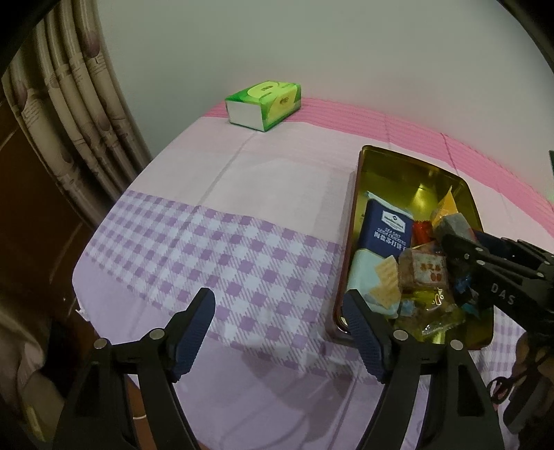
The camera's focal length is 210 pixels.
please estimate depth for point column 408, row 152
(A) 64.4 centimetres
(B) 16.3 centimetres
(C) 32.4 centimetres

(C)

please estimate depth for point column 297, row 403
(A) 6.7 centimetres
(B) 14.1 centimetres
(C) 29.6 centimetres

(B)

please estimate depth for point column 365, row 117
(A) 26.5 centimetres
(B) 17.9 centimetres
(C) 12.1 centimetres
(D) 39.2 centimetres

(D)

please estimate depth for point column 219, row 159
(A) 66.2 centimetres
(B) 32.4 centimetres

(B)

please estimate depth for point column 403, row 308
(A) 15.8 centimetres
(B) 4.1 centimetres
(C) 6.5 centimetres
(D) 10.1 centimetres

(A)

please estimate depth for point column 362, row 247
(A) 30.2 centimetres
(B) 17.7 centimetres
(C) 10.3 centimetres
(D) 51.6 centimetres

(B)

